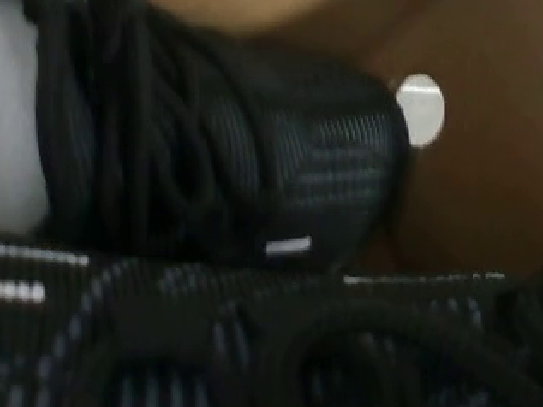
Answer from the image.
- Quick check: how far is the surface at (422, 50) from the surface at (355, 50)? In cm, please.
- 2.5 centimetres
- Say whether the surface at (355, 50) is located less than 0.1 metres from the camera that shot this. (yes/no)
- no
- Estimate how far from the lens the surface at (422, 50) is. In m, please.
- 0.320 metres
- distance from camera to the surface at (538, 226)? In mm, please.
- 285 millimetres
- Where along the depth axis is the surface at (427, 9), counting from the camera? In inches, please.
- 12.5 inches
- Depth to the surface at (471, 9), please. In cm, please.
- 30.3 centimetres
